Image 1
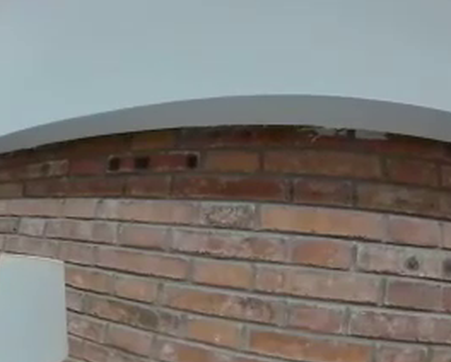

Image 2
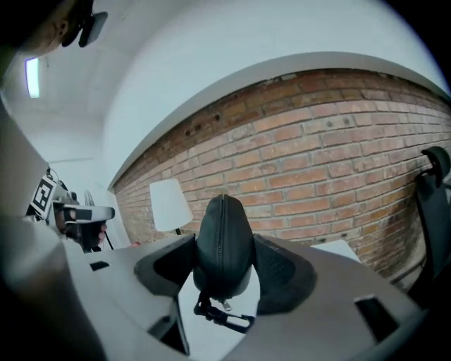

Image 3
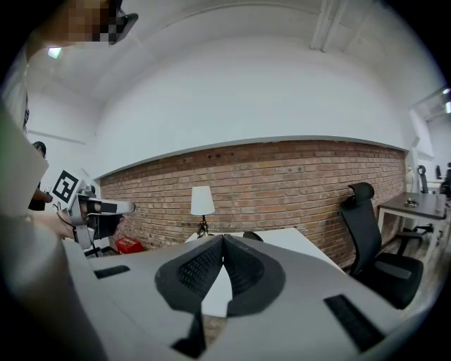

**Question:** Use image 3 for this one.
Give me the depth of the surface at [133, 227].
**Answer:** 1079 mm

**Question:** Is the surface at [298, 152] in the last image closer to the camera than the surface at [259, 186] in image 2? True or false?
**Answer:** False

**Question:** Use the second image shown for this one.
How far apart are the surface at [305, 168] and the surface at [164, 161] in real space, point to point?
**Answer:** 782 mm

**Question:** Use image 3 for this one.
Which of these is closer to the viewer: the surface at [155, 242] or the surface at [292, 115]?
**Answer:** The surface at [292, 115]

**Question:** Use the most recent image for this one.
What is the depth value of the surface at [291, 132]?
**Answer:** 636 mm

